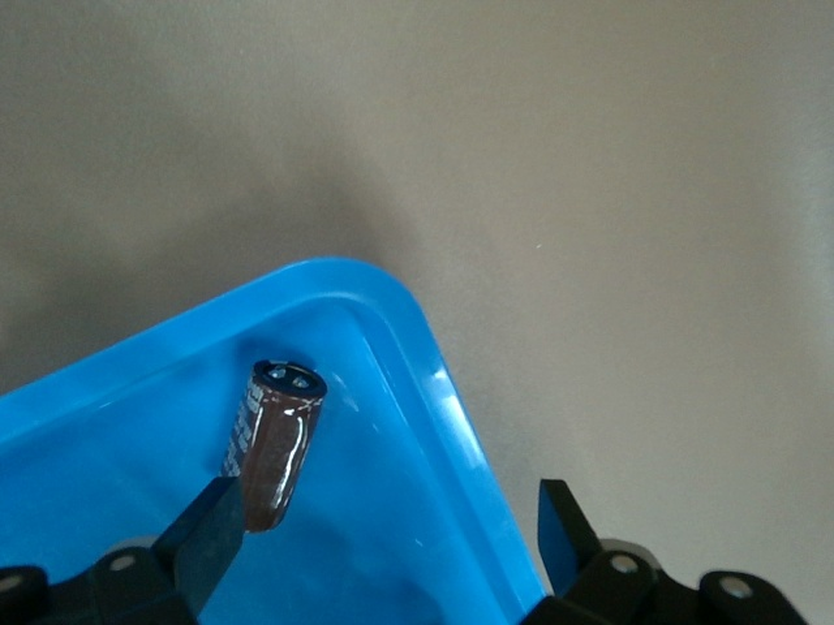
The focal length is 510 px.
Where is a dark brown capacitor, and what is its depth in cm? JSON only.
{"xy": [282, 400], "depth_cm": 17.8}
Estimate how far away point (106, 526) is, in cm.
20.7
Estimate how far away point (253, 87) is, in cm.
17.5
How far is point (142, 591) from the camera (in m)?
0.094
